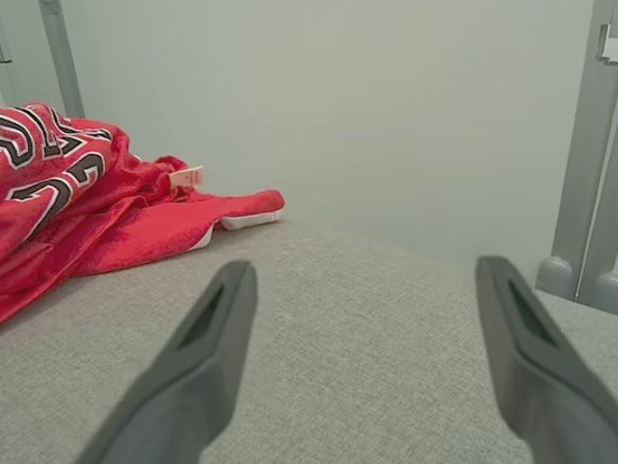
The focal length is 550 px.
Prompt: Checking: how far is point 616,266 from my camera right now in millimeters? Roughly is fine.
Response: About 603 mm

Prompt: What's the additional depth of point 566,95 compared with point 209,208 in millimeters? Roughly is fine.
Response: About 128 mm

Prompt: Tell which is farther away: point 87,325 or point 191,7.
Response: Point 191,7

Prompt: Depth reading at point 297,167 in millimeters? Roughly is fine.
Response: About 866 mm

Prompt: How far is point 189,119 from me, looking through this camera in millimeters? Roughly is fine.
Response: About 991 mm

